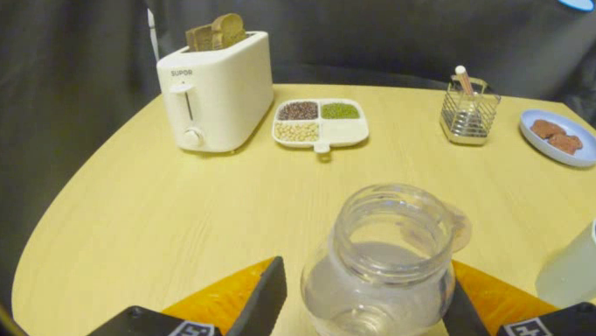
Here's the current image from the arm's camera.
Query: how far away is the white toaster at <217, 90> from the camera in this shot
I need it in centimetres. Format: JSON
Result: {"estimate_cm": 36.4}
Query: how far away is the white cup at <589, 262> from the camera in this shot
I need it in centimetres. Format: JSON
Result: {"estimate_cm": 13.5}
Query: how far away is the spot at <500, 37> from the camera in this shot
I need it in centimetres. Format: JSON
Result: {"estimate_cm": 56.4}
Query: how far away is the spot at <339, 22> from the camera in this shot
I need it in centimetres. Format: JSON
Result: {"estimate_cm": 62.1}
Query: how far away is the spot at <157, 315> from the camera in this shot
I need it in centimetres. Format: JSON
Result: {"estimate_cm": 8.3}
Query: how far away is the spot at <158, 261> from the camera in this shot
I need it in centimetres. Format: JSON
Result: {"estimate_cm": 29.4}
